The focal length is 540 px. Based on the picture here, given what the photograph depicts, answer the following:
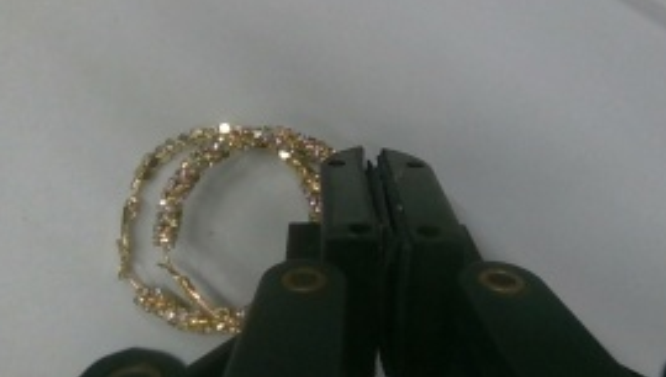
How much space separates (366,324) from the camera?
0.264ft

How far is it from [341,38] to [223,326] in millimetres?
73

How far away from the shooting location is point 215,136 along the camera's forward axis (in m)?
0.120

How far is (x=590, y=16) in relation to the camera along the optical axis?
141mm

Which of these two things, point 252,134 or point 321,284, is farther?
point 252,134

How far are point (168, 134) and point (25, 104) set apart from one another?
0.109 ft

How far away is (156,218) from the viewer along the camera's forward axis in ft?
0.368

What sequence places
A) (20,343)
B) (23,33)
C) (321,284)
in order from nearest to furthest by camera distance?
(321,284)
(20,343)
(23,33)

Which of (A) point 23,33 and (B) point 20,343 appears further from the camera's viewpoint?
(A) point 23,33

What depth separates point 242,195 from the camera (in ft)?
0.380

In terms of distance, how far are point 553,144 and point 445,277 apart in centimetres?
6.7

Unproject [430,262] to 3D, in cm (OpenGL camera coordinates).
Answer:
(1.4, -1.0, -7.6)

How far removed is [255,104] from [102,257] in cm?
4.7

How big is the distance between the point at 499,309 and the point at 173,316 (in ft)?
0.216

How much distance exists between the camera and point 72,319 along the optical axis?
0.341ft

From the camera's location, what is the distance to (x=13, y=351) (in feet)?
0.332

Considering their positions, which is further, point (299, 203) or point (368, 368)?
point (299, 203)

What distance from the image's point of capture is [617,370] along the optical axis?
2.22 inches

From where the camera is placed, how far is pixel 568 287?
4.55 inches

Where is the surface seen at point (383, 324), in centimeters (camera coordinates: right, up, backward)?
(0.8, -2.1, -8.3)

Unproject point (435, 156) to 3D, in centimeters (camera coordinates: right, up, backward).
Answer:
(2.3, 0.7, -12.3)

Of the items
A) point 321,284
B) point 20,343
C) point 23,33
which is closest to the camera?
point 321,284

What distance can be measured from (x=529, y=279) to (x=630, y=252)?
0.199 ft
